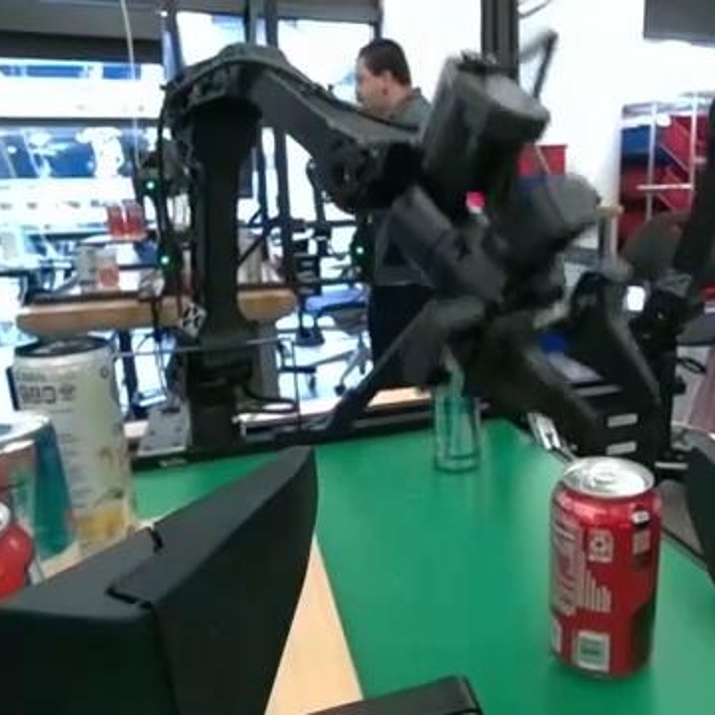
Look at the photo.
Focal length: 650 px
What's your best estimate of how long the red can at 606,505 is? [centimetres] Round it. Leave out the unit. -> 13
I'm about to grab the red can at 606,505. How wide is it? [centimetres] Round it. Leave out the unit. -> 6
